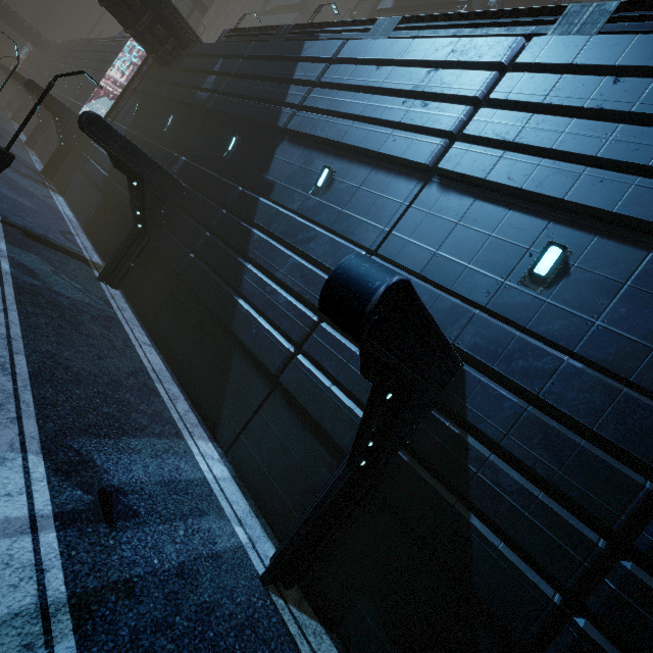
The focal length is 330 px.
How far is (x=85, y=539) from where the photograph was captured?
4.27 metres

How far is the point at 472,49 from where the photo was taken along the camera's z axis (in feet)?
26.1

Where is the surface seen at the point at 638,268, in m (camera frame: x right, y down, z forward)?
(4.85, -0.90, 5.08)

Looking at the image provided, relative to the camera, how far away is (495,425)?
514 centimetres

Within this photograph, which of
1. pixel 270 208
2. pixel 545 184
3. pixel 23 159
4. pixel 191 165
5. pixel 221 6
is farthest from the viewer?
pixel 221 6

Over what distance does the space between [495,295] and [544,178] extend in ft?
7.79

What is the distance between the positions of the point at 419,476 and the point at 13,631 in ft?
16.8

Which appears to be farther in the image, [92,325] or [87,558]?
[92,325]

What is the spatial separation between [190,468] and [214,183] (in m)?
9.79

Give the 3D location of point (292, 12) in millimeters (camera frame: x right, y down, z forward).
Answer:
(-4354, -39969, 41594)

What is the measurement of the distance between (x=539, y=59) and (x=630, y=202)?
4.07 m

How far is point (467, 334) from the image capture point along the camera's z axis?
581 cm

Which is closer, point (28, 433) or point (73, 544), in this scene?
point (73, 544)

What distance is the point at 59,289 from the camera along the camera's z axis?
9867mm

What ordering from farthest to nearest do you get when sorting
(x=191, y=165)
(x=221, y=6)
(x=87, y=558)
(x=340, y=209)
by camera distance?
1. (x=221, y=6)
2. (x=191, y=165)
3. (x=340, y=209)
4. (x=87, y=558)

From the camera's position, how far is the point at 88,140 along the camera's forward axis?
22266 mm

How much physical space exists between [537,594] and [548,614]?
0.21 metres

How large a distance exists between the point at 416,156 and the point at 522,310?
4436mm

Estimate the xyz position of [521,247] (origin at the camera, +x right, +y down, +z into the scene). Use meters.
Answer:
(3.62, -1.47, 6.05)

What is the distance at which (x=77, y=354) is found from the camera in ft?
25.0

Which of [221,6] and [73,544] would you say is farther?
[221,6]

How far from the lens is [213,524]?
19.2 ft

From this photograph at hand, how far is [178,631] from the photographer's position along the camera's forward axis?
13.3 feet
